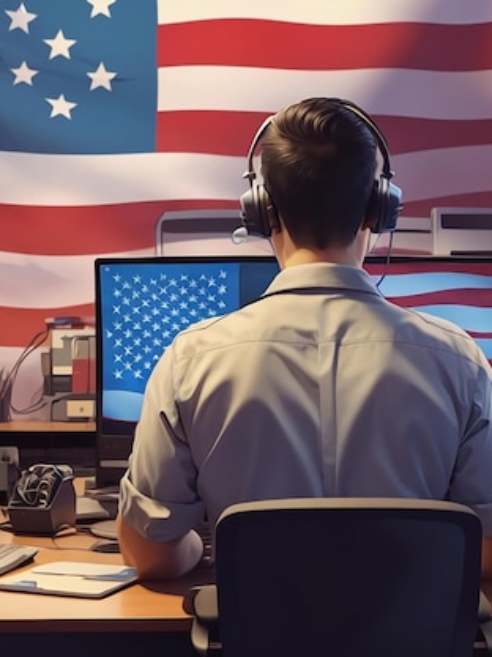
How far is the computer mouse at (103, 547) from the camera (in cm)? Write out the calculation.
Edges: (90, 547), (119, 548)
True size ≈ 4.9 cm
Size in the image = √((119 - 90)² + (548 - 547)²) = 29 px
Focal length ≈ 1060 px
Distance = focal length · true size / size in the image = 1060 · 4.9 / 29 = 179.1 cm
